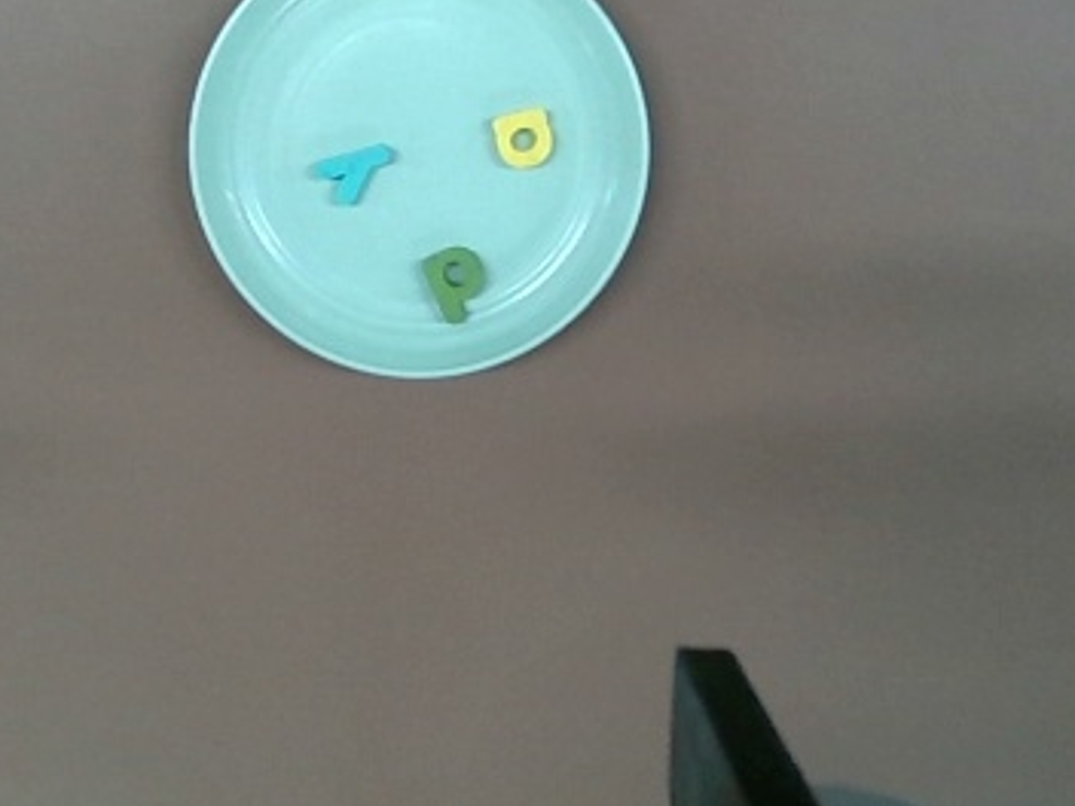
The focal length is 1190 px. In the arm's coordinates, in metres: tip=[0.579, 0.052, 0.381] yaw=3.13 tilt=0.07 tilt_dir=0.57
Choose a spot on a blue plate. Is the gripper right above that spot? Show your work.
Blue plate: pixel (410, 236)
Where the gripper would land: (429, 246)
Error right in the picture ≈ -0.009 m
Error up in the picture ≈ 0.005 m
Picture right, in the arm's axes = (cos(yaw), sin(yaw)) = (cos(3.13), sin(3.13)) = (-1.000, 0.012)
Picture up, in the arm's axes = (-sin(yaw), cos(yaw)) = (-0.012, -1.000)
Move = error right × picture right + error up × picture up = -0.009 × (-1.000, 0.012) + 0.005 × (-0.012, -1.000) = (0.009, -0.005) m
Goal = tip + move = (0.579, 0.052) + (0.009, -0.005) = (0.588, 0.047) m
Distance to move = √(0.009² + (-0.005)²) = 0.010 m
Lined up (within 0.02 m)? 0.010 < 0.02, so yes
